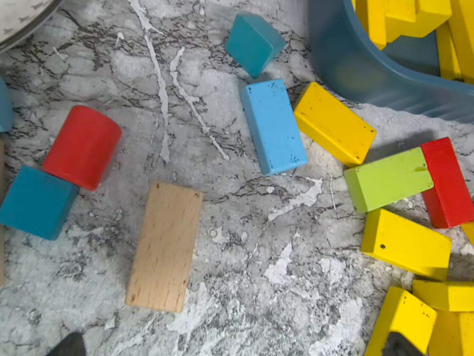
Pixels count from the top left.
> After rotating the image 180 degrees, does the red block @ (79, 157) appear to the left of the yellow block @ (327, 120)?
no
> To reach the lime-green block @ (389, 179) starting at the red block @ (79, 157), which would be the wrong way to move in the image, right or left?
left
> Turn the image a quarter turn anticlockwise: which of the lime-green block @ (389, 179) or the yellow block @ (327, 120) is then nearer the left-hand edge?
the yellow block
